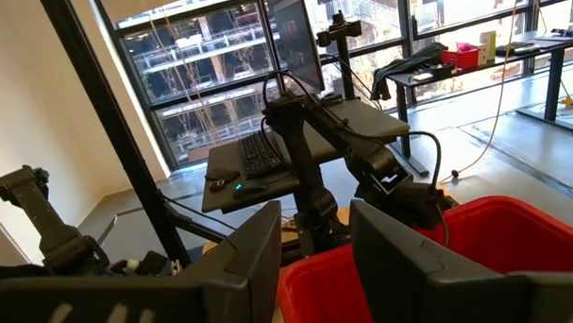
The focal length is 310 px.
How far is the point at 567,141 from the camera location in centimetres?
264.6

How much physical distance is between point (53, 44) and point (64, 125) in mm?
825

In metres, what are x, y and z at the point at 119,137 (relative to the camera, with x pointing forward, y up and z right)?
(0.632, 0.049, -0.342)

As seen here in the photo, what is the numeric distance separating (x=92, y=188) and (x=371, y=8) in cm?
402.9

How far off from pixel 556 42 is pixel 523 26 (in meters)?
1.75

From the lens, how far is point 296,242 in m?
0.87

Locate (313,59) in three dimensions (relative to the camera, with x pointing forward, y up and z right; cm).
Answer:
(102.5, 34.1, 9.2)

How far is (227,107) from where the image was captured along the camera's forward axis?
12.961ft

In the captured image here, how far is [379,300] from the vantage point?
0.08 metres

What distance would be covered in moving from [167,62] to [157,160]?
3.949ft

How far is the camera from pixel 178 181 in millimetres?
3671

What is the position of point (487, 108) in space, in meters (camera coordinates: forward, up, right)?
(3.442, 0.605, 2.280)

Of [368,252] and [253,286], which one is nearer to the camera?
[253,286]

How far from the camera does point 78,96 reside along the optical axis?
10.795 ft

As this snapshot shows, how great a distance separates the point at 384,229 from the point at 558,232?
0.54 m

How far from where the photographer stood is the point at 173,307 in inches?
1.42

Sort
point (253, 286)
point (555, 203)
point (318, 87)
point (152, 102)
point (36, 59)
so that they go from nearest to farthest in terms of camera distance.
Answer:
point (253, 286) < point (318, 87) < point (555, 203) < point (36, 59) < point (152, 102)

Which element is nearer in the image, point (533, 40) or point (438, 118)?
point (533, 40)

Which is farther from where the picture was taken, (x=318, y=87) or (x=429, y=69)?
(x=429, y=69)

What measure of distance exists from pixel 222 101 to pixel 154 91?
862mm

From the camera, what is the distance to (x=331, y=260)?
0.51 m

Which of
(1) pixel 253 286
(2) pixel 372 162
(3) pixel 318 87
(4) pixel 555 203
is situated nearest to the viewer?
(1) pixel 253 286

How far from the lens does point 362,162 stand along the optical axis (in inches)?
22.13
